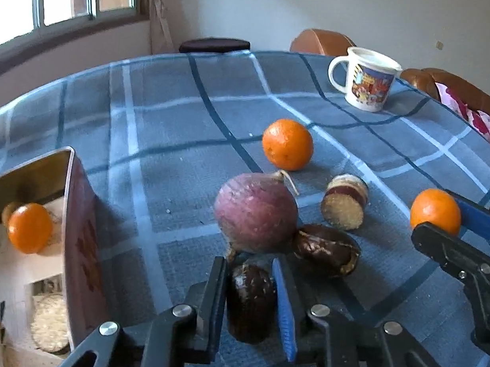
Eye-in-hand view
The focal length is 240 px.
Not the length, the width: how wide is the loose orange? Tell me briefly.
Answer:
Approximately 0.047m.
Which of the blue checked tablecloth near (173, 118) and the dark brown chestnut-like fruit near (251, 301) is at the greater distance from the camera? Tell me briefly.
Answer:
The blue checked tablecloth.
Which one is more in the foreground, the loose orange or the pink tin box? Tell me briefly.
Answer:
The pink tin box is closer.
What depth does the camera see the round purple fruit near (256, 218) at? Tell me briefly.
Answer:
The round purple fruit near (256, 218) sits about 0.128m away.
